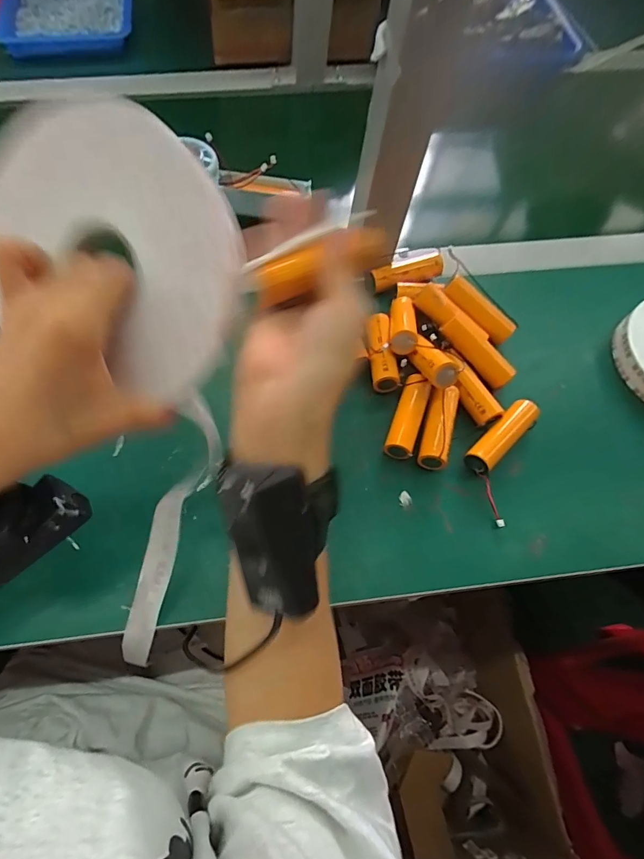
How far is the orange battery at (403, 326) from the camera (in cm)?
36.7
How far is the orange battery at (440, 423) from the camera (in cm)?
34.0
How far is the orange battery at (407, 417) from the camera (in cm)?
34.4
